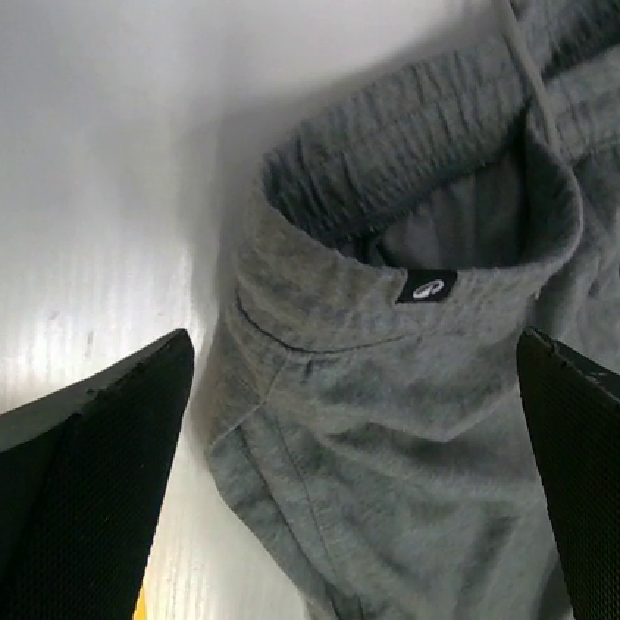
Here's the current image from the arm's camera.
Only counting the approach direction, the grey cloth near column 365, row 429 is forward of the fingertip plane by 2.4 cm.
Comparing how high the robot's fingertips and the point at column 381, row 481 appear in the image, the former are higher.
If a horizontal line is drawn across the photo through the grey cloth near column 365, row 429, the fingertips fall above it.
